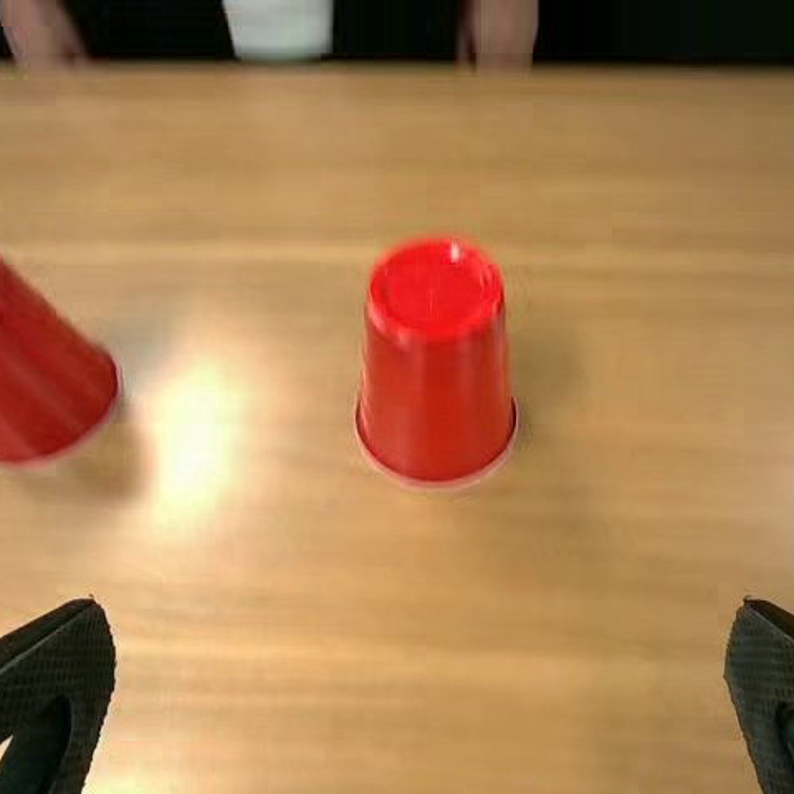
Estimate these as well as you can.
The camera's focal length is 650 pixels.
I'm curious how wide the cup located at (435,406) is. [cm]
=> approximately 7.1 centimetres
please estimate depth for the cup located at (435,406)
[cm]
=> approximately 31.2 centimetres
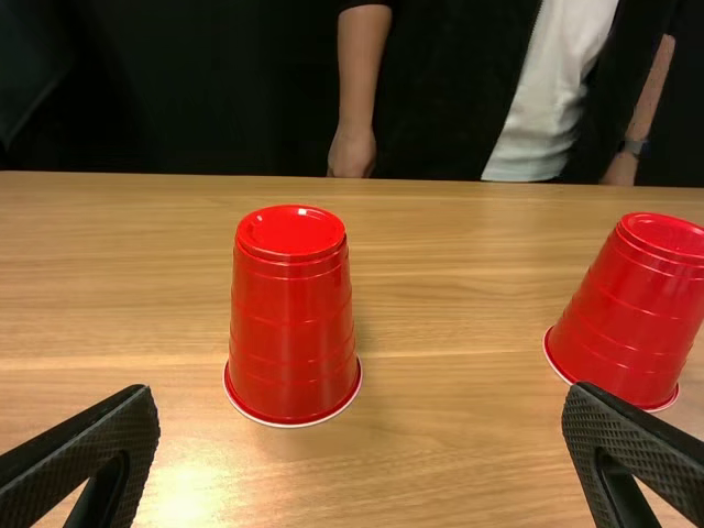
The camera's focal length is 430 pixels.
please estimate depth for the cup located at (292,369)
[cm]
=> approximately 24.9 centimetres
